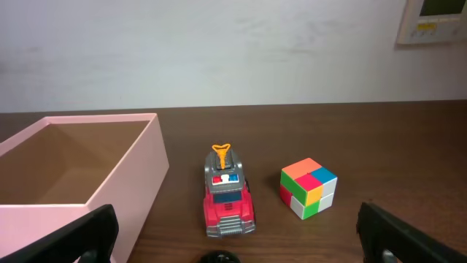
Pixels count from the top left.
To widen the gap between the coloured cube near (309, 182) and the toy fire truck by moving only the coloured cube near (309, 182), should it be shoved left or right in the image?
Right
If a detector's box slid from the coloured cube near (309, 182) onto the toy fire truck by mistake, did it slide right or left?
Left
